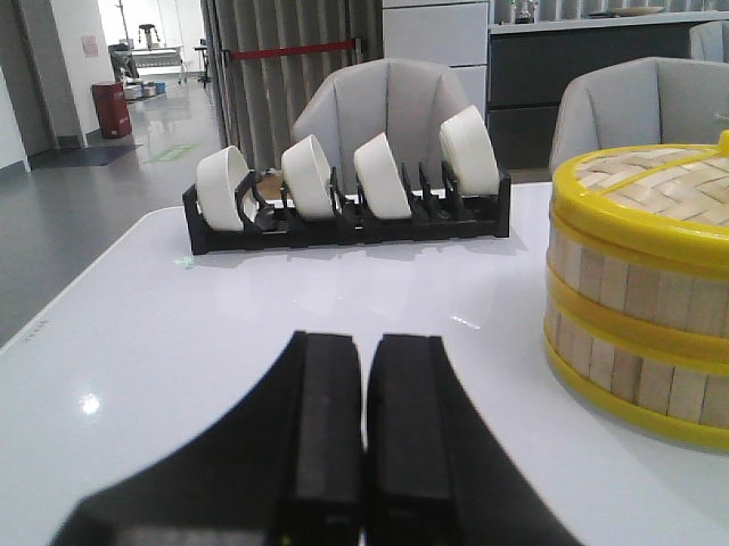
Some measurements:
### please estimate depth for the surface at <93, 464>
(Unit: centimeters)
37.2

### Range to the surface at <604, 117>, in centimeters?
103.7

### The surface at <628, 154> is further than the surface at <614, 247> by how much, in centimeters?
7.8

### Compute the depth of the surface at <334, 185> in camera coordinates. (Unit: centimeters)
74.2

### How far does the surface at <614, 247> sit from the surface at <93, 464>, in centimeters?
36.4

